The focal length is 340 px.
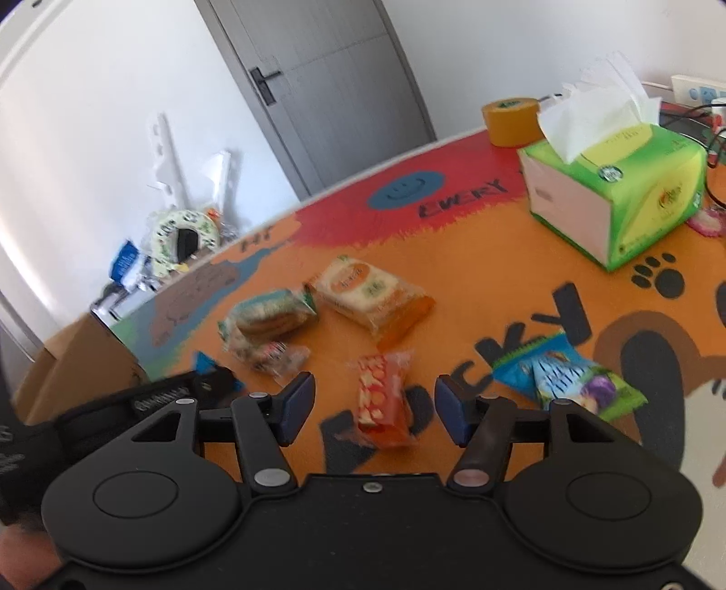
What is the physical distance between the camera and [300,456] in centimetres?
17.0

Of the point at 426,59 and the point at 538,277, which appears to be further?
the point at 426,59

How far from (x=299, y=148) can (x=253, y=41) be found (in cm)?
66.3

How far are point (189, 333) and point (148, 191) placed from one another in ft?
5.66

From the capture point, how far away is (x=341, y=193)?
44.6 centimetres

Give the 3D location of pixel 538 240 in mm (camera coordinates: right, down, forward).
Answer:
(120, -43, 223)

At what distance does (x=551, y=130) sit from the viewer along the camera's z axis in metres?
0.18

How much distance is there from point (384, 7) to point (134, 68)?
53.08 inches

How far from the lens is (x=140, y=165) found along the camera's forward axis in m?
1.44

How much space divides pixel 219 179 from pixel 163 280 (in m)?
0.59

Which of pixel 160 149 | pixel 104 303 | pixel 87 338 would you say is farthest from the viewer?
pixel 104 303

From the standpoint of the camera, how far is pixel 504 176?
0.31 m

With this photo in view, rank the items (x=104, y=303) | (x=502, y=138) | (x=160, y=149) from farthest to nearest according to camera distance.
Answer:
(x=104, y=303), (x=160, y=149), (x=502, y=138)

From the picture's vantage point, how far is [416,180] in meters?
0.38

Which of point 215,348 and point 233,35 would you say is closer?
point 215,348

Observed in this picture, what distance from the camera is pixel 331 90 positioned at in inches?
59.15

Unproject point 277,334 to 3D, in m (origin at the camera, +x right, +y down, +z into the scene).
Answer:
(-0.068, 0.025, 0.236)

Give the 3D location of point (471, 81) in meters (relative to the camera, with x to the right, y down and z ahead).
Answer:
(0.369, -0.813, 1.039)

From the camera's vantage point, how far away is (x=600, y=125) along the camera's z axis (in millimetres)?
162

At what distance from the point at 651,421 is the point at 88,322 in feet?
1.31

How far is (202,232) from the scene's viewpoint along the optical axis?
4.811ft

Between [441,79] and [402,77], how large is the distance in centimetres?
38.1

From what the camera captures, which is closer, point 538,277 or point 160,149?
point 538,277
